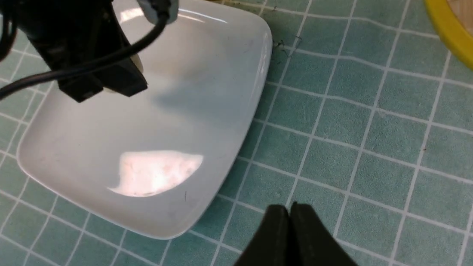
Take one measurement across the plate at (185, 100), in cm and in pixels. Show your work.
True size ≈ 23.9 cm
Edge pixels: (93, 213), (208, 2)
Apparent size = √((208 - 93)² + (213 - 2)²) = 240 px
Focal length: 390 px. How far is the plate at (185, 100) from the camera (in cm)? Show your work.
Depth = focal length × true size / apparent size = 390 × 23.9 / 240 = 38.8 cm
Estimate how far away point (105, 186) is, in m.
0.393
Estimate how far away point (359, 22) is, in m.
0.372
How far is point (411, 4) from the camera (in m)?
0.364
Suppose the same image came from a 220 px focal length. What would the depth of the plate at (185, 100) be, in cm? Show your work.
Depth = focal length × true size / apparent size = 220 × 23.9 / 240 = 21.9 cm
